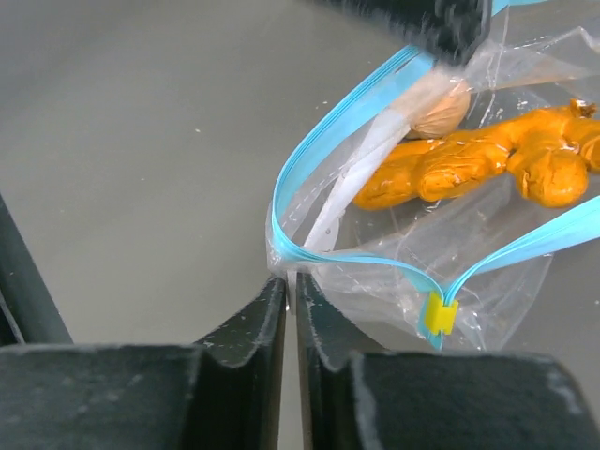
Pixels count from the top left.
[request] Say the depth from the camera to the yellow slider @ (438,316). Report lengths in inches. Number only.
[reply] 5.4
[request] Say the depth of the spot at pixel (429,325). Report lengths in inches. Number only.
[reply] 5.5
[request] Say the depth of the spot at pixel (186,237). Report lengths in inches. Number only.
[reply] 9.5
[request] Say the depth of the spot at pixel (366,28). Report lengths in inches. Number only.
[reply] 10.8
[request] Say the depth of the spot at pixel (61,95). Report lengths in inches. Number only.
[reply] 11.5
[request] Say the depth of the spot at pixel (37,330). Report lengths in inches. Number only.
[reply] 9.3
